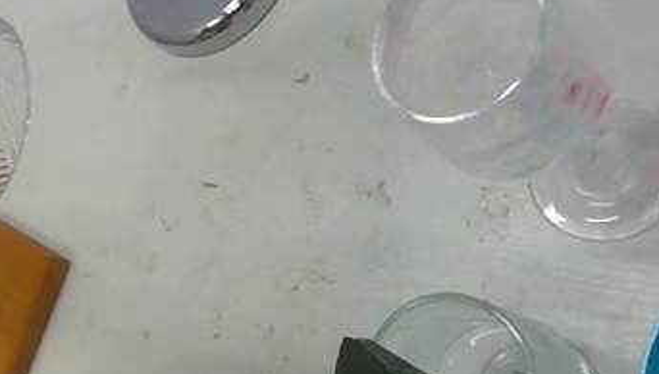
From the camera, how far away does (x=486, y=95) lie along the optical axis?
278mm

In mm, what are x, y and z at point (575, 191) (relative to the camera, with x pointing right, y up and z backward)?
(116, -3, -441)

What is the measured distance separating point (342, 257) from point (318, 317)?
3.7cm

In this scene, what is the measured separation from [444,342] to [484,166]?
7.5 cm

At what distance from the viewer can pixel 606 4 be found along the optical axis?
18.06 inches

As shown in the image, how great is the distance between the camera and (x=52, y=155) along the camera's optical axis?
2.136 ft

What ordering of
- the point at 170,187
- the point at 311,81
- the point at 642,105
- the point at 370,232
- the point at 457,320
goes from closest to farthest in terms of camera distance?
the point at 457,320 < the point at 642,105 < the point at 370,232 < the point at 311,81 < the point at 170,187

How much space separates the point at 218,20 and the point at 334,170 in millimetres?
138

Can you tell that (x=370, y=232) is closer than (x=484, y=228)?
No

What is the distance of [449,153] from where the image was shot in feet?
0.997

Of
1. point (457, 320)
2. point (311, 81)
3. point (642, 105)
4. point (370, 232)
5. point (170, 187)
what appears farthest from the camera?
point (170, 187)

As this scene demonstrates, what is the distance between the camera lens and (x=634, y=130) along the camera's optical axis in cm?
43.6

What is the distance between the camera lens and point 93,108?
25.07 inches

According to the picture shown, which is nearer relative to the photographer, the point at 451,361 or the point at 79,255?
the point at 451,361

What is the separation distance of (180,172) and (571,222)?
25.9 centimetres

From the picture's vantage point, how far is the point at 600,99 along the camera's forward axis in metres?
0.311

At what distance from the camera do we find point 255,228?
533 mm

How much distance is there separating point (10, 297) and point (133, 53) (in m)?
0.211

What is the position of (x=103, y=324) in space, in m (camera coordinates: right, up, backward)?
(-0.161, -0.099, -0.580)

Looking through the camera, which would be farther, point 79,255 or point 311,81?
point 79,255

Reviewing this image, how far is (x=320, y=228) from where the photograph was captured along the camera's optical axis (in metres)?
0.508

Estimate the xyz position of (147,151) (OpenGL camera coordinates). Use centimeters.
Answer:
(-13.1, 2.6, -59.7)

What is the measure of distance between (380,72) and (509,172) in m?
0.060
